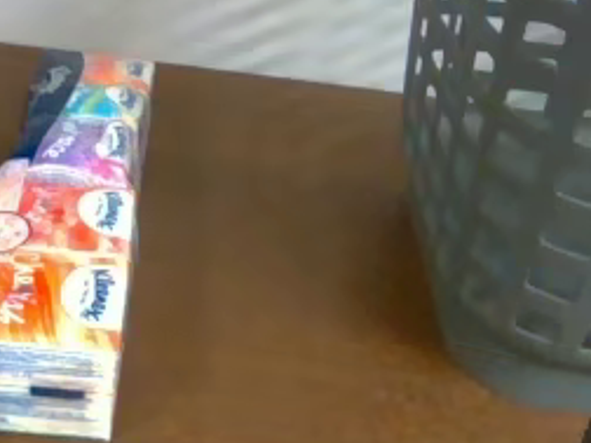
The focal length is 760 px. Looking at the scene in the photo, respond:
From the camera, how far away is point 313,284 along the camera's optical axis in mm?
402

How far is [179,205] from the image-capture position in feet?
1.450

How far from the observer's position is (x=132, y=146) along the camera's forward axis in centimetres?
38.3

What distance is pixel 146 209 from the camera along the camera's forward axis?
1.418ft

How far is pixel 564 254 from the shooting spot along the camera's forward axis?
0.975ft

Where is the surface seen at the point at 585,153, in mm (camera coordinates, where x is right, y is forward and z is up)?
(98, 270, 24)

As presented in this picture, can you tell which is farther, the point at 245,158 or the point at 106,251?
the point at 245,158

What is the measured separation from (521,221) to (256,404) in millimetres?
131

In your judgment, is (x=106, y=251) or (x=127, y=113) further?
(x=127, y=113)

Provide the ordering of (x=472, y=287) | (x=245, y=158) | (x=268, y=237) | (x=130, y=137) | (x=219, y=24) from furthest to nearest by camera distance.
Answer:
1. (x=219, y=24)
2. (x=245, y=158)
3. (x=268, y=237)
4. (x=130, y=137)
5. (x=472, y=287)

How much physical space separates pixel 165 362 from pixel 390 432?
100 millimetres

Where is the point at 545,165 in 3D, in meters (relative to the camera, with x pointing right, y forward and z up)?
(0.089, 0.283, 0.021)

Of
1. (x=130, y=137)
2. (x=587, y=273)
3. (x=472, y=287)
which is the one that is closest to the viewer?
(x=587, y=273)

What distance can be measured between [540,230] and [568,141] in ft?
0.134

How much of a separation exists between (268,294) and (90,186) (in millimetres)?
106

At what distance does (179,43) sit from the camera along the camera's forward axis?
598 millimetres

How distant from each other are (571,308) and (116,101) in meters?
0.248

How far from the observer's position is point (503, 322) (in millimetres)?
334

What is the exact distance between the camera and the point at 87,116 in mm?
393

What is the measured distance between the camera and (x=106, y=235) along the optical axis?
0.319 m

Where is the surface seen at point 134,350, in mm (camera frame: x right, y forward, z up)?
(-73, 342, -58)

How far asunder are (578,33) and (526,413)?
17.7cm

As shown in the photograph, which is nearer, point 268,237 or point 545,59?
point 545,59
